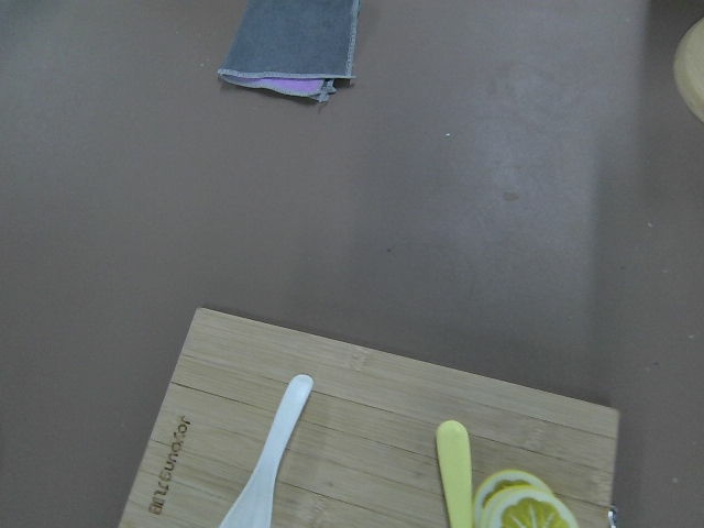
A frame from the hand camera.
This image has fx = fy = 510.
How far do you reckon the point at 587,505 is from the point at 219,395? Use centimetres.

27.1 cm.

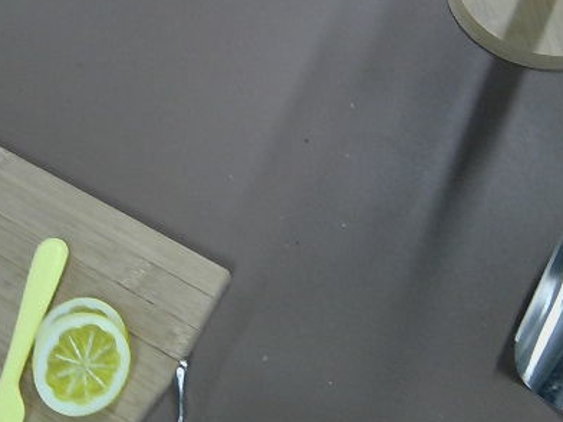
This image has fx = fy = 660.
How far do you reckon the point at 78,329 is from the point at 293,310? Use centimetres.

13.6 cm.

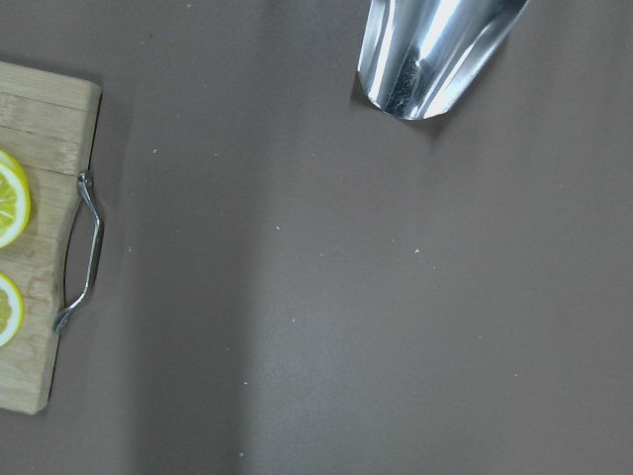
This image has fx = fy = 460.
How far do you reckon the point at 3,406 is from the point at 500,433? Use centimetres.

36.9 cm.

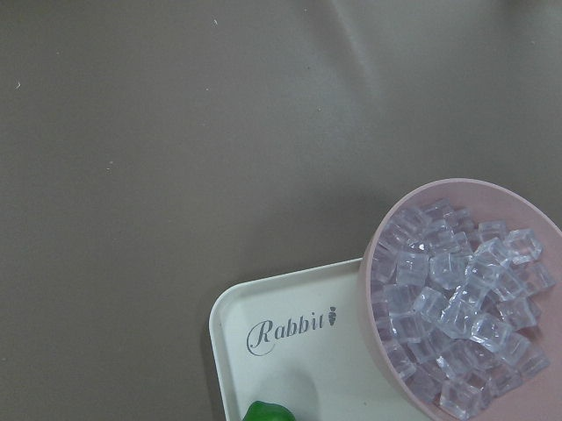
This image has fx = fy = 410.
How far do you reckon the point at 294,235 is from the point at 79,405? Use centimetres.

22.7 cm.

